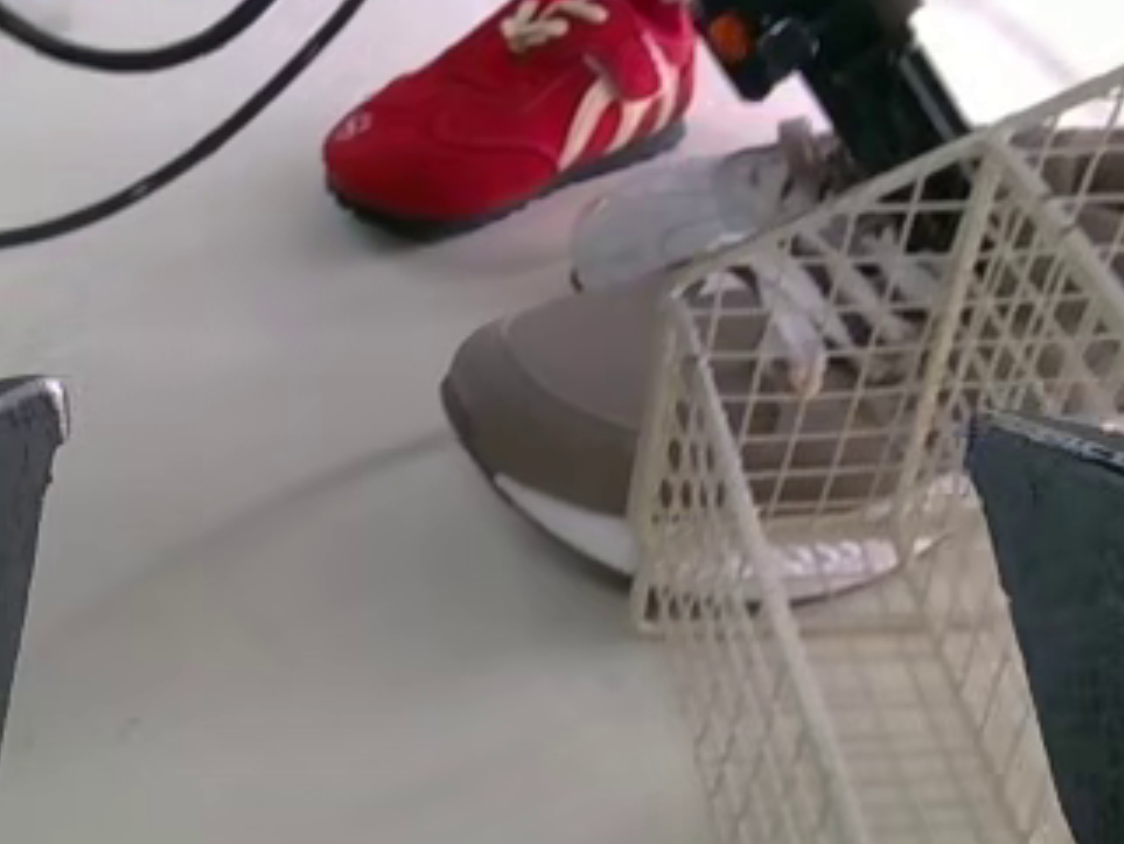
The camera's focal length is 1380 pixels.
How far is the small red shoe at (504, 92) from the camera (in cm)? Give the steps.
Physical size ≈ 6.8 cm
Endpoints: (479, 29), (545, 192)
Size in the image = √((545 − 479)² + (192 − 29)²) = 176 px
Distance = focal length × physical size / size in the image = 1380 × 6.8 / 176 = 53.3 cm
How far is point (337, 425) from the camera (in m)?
0.418
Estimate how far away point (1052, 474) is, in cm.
9.0
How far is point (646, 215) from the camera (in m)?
0.451
